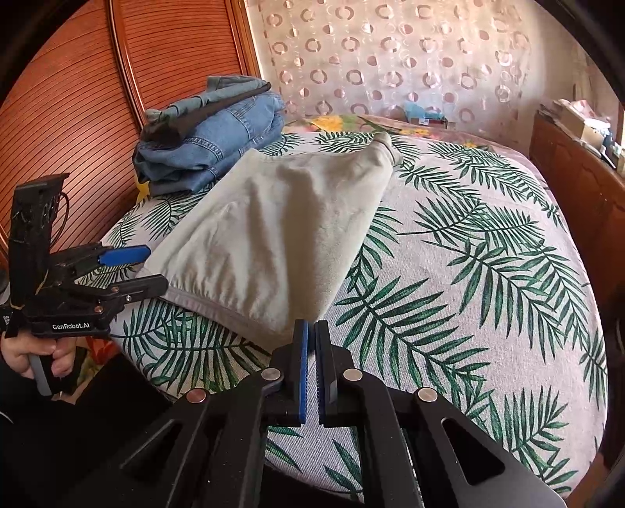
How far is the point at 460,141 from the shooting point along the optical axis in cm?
96.1

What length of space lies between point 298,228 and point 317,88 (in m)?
2.21

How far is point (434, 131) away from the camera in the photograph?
106.2cm

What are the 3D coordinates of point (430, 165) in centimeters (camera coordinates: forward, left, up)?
(28.9, -16.7, 14.4)

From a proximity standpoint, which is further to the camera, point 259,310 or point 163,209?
point 163,209

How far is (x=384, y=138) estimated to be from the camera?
263mm

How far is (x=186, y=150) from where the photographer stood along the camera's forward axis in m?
0.28

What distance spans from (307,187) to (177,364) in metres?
0.20

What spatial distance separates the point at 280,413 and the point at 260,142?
41.9cm

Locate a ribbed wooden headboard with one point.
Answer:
(70,98)

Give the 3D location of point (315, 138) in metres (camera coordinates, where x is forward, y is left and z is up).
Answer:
(0.407, -0.008, 0.241)

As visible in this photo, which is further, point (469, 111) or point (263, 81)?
point (469, 111)

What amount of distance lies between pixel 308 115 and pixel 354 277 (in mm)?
2313

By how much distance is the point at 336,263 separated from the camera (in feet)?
0.54

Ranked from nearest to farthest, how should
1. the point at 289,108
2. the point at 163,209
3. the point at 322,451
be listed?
1. the point at 322,451
2. the point at 163,209
3. the point at 289,108

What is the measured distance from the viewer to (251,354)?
146 millimetres

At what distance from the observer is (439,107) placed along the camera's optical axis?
144.5 centimetres

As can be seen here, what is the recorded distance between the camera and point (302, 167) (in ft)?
0.92
